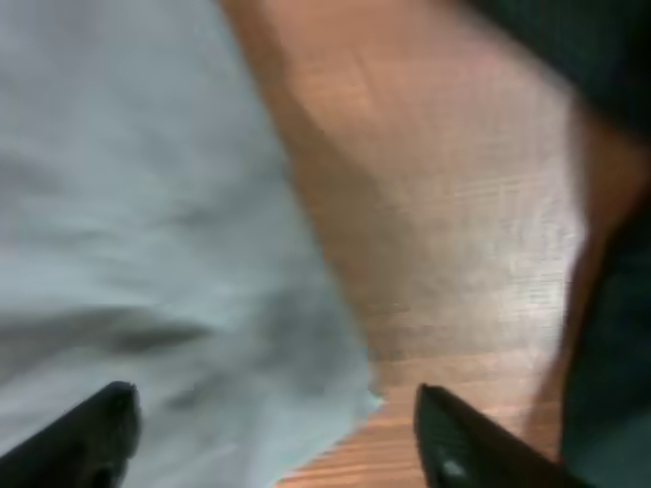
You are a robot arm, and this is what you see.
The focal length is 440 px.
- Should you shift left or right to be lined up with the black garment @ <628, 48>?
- Pretty sure it's right.
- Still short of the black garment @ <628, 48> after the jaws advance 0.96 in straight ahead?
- Yep
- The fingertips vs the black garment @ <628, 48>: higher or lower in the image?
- In the image, the fingertips appear lower than the black garment @ <628, 48>.
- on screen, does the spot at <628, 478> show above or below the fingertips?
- The spot at <628, 478> appears below the fingertips in the image.
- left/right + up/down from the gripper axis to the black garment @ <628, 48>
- It's 3.6 in right and 2.8 in up.
